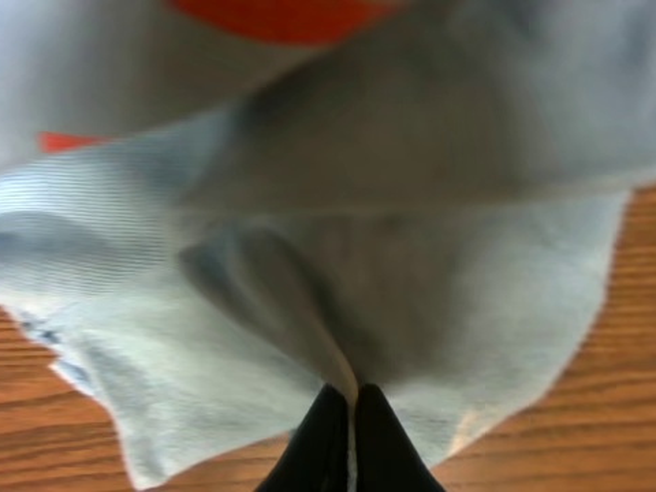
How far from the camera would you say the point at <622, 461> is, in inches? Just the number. 5.2
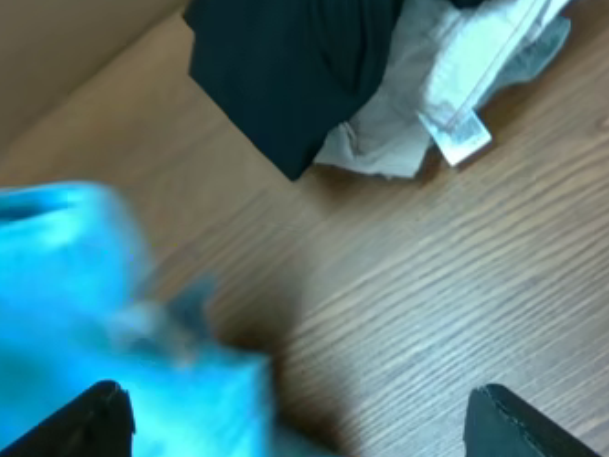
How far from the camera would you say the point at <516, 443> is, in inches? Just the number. 3.0
